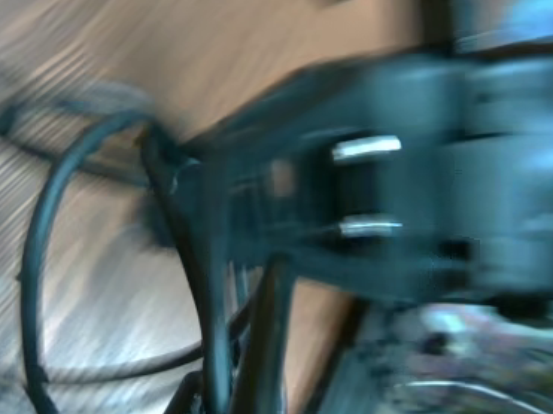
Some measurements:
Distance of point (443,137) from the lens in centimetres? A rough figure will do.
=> Roughly 12 cm
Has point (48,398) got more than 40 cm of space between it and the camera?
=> No
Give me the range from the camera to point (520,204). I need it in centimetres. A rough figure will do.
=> Roughly 12 cm
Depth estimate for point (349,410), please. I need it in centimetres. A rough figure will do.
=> Roughly 35 cm
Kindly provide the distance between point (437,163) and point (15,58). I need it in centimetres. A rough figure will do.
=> Roughly 20 cm
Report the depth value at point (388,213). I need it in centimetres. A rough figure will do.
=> Roughly 13 cm
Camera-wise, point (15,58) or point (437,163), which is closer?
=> Point (437,163)
